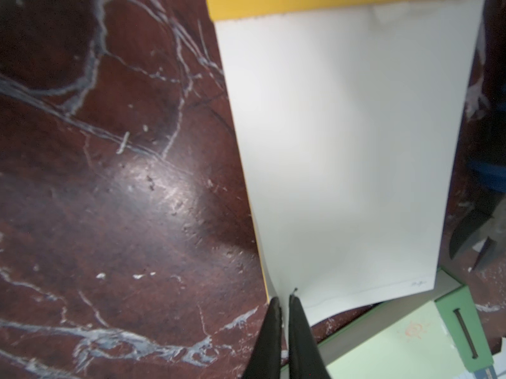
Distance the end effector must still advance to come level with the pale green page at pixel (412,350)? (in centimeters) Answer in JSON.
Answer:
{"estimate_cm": 1.6}
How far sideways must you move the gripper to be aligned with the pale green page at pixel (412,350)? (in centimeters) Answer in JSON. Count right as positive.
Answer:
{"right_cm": 8.2}
